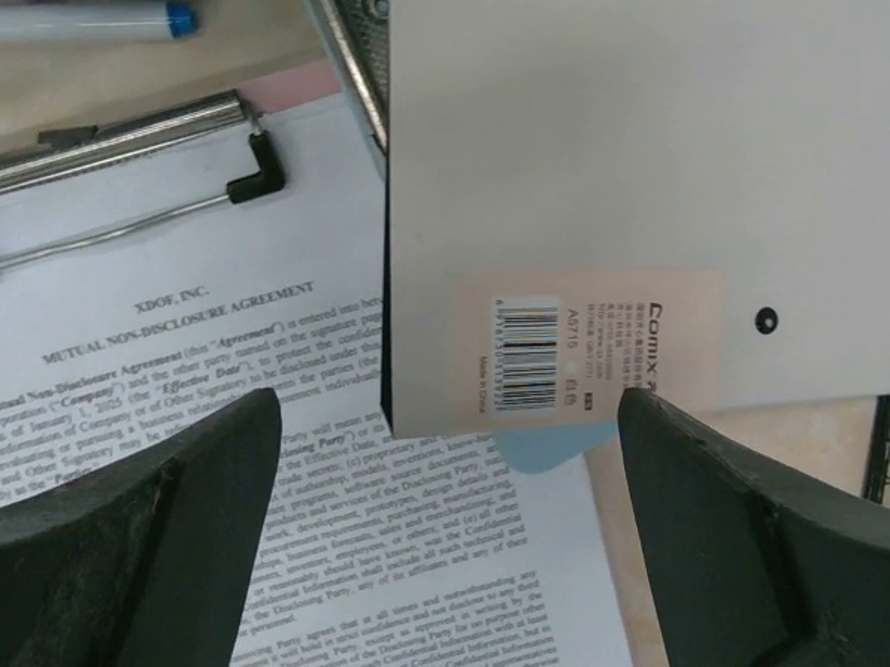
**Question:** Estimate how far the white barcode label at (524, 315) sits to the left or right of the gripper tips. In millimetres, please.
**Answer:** Right by 19 mm

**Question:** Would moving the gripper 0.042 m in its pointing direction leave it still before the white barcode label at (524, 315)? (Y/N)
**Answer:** N

